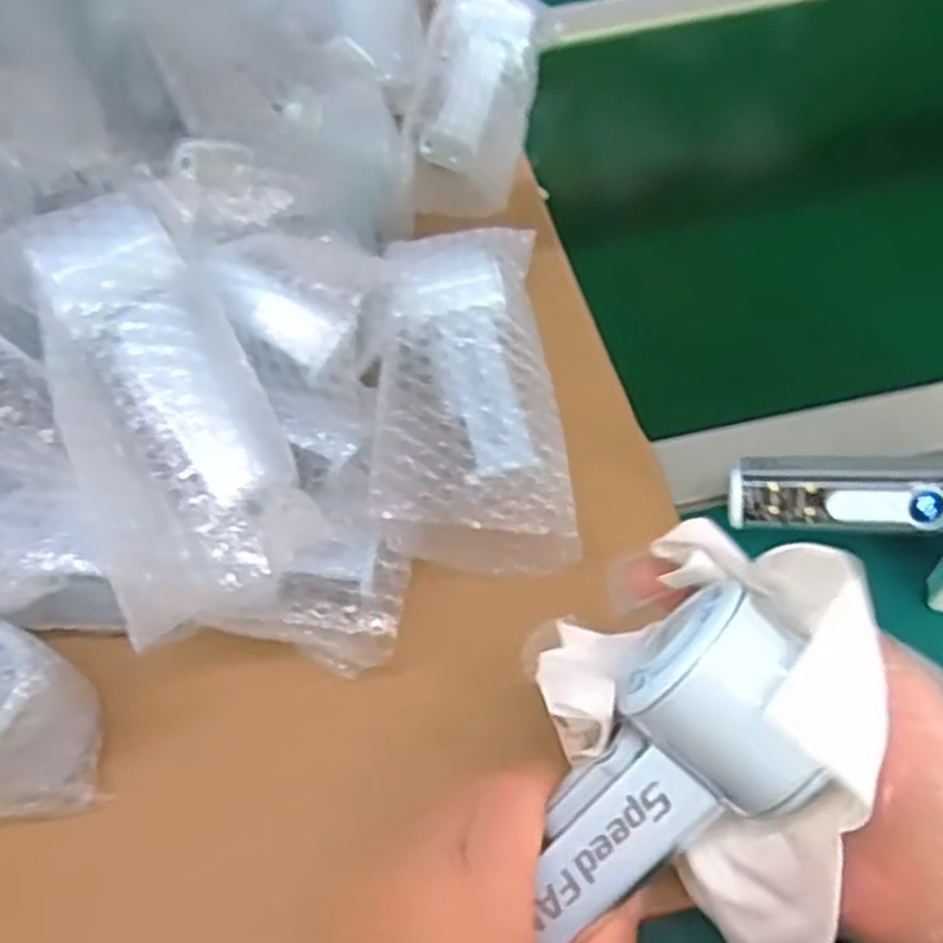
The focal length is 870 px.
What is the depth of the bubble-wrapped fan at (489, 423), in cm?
44.6
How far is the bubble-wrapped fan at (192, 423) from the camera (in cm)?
36.4
